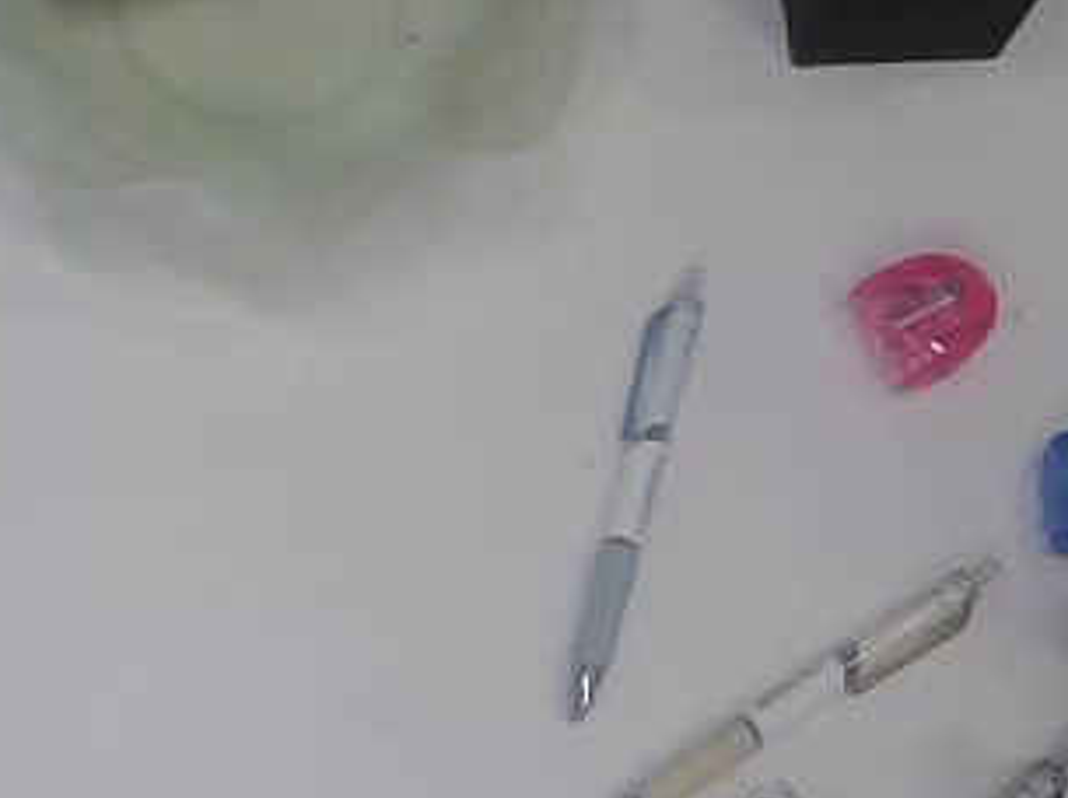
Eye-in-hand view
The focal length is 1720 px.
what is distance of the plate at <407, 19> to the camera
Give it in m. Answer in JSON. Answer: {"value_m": 0.551}
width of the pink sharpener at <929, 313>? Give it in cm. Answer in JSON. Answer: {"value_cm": 3.9}
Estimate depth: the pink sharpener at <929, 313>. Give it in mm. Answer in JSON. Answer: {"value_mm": 526}
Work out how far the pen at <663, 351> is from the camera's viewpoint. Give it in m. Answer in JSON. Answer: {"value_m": 0.522}
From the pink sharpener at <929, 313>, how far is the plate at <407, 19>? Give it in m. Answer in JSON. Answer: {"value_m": 0.188}
